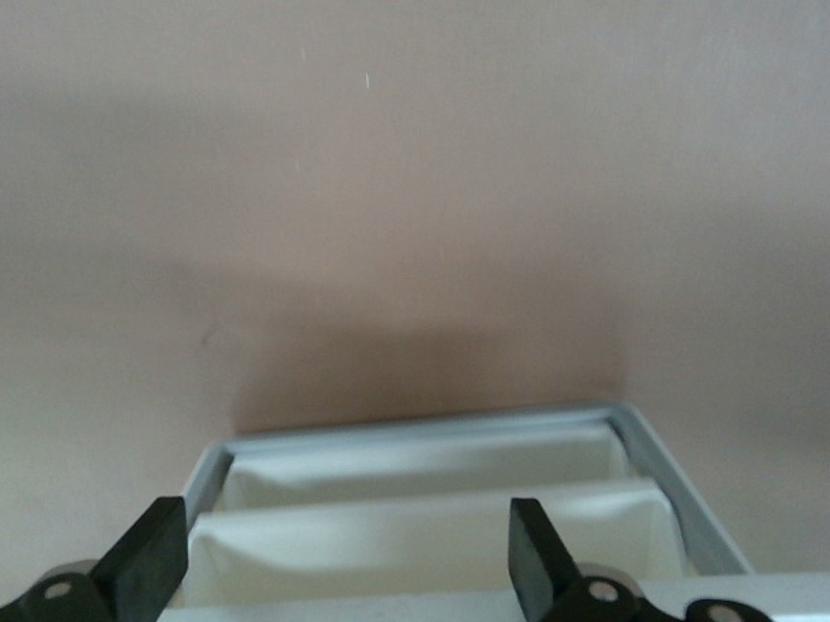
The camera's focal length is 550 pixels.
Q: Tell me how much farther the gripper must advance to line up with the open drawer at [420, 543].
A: 125 mm.
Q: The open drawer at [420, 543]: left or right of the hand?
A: Right.
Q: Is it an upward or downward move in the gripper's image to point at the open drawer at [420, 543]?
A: Down.
